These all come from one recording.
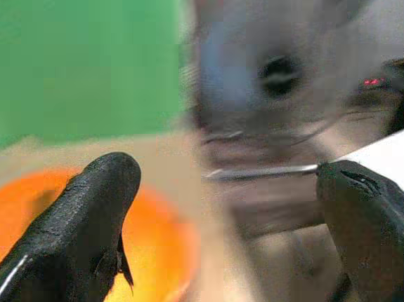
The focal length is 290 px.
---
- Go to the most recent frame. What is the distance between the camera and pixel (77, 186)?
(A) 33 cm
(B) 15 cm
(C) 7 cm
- (C)
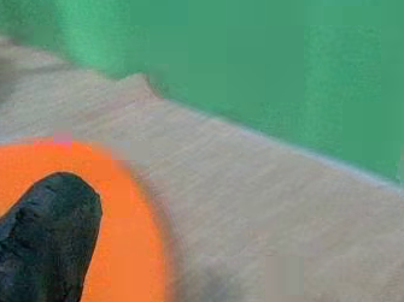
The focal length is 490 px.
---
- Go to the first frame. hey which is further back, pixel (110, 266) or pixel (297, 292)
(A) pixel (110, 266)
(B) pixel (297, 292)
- (B)
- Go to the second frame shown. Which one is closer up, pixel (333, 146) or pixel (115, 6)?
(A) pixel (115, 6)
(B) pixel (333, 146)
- (B)
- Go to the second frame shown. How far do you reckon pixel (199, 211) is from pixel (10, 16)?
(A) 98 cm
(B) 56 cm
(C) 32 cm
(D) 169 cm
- (C)
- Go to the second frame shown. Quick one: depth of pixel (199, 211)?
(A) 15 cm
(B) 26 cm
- (B)
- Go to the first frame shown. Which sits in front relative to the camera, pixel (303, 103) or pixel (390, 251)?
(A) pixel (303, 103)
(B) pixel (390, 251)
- (B)
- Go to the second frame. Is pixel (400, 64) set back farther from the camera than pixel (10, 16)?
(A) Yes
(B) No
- (B)
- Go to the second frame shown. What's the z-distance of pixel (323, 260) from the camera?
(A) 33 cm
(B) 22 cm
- (B)
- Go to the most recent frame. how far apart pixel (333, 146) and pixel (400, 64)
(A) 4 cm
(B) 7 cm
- (B)
